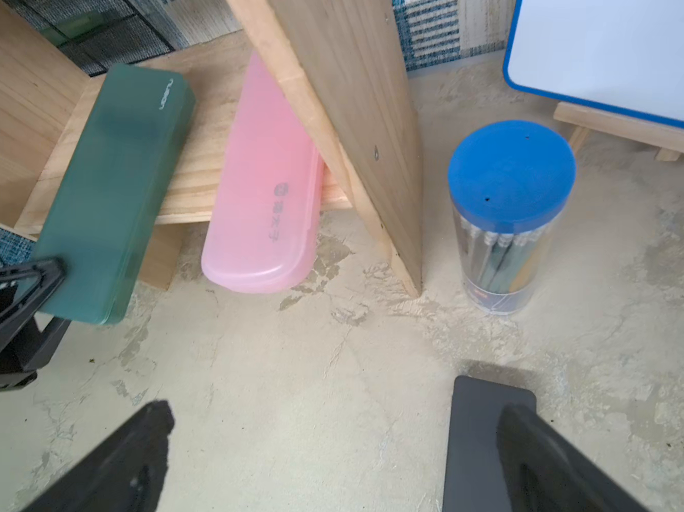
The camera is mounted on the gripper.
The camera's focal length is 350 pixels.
Operator: Before grasping, the arm should get the dark green case at 97,230 into the image centre. Should the camera yaw left or right?
Robot: left
Operator: Does the right side of the frame lie nearer to the dark green case at 97,230 than the left side does?
Robot: no
